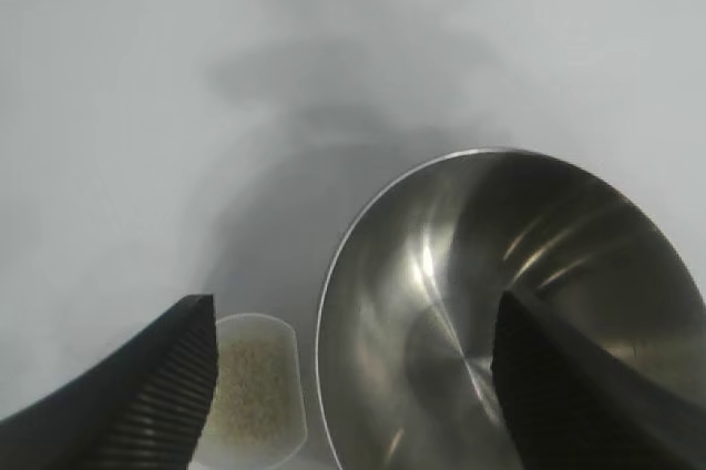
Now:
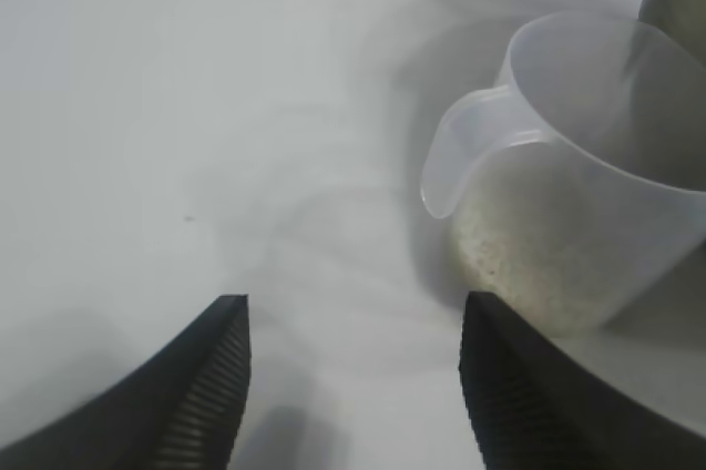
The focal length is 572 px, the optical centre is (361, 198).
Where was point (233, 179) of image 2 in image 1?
[58, 310]
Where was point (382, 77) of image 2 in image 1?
[193, 214]
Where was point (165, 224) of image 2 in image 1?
[9, 345]
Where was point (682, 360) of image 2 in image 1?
[297, 462]
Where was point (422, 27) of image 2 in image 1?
[246, 156]
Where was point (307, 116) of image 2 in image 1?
[123, 255]
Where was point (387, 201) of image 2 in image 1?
hidden
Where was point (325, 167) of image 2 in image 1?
[122, 303]
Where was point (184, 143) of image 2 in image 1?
[32, 278]
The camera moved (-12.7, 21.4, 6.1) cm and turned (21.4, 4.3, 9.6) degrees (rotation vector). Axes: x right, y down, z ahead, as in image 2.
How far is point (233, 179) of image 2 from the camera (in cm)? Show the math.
Same point in image 1: (58, 310)
Lens distortion: small
Corrected for the turn = (58, 310) rotated by (-21.4, -4.3, -9.6) degrees = (-15, 645)
Shift in y = 645 - 179 = 466 px
Pixels from centre = 645 - 198 = 447 px
Depth = (focal length * move down - pixels from centre * move ahead) / shift = (572 * 21.4 - 447 * 6.1) / 466 = (12240.8 - 2726.7) / 466 = 9514.1 / 466 = 20.4 cm
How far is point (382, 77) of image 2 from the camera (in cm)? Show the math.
Same point in image 1: (193, 214)
Lens distortion: small
Corrected for the turn = (193, 214) rotated by (-21.4, -4.3, -9.6) degrees = (151, 480)
Shift in y = 480 - 77 = 403 px
Pixels from centre = 480 - 198 = 282 px
Depth = (focal length * move down - pixels from centre * move ahead) / shift = (572 * 21.4 - 282 * 6.1) / 403 = (12240.8 - 1720.2) / 403 = 10520.6 / 403 = 26.1 cm
